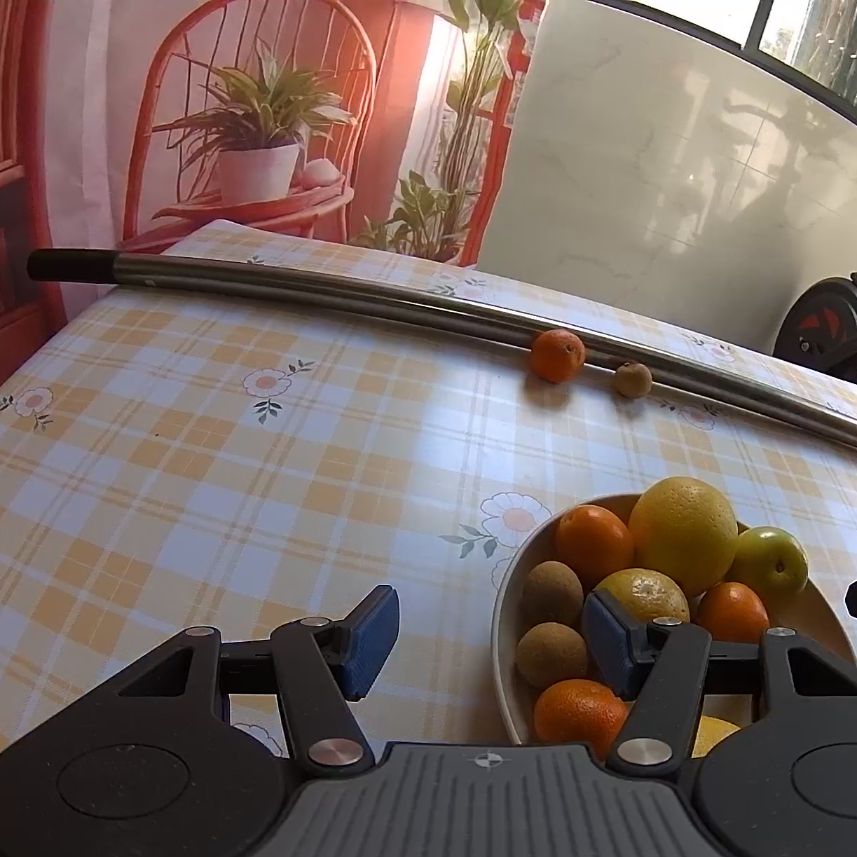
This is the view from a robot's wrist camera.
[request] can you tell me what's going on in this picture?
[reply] a gripper is reaching over a table with a checked floral cloth, next to a bowl of mixed fruit, with a metal pole lying across the far side.
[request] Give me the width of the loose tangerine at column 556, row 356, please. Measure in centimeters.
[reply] 4.0cm.
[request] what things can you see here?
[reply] there's a bowl of fruit, a metal pole, a loose orange fruit, a small brown round fruit, a checked tablecloth and a black gripper.
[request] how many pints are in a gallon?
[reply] eight pints
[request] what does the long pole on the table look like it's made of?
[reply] it looks like shiny metal with a black end.
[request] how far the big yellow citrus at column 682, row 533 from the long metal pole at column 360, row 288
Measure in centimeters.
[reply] 29.2cm.
